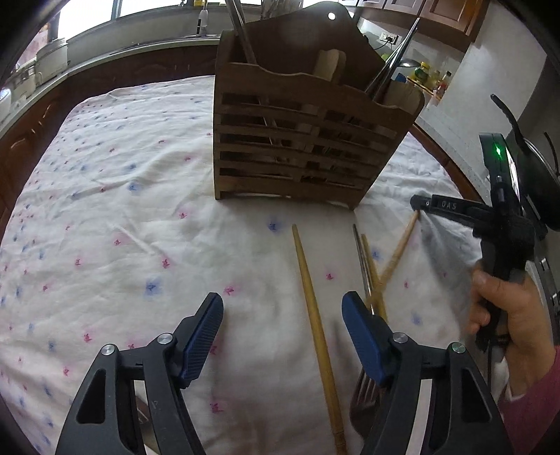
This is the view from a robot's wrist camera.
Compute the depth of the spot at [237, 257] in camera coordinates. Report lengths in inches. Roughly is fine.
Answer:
roughly 6 inches
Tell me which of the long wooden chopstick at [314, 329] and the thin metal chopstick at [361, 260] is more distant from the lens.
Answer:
the thin metal chopstick
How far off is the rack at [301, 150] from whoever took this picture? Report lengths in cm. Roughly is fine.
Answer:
roughly 15 centimetres
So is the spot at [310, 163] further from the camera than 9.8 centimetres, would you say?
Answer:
yes
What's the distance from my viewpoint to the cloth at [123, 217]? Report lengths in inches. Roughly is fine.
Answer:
roughly 6 inches
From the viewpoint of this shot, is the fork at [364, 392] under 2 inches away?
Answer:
no
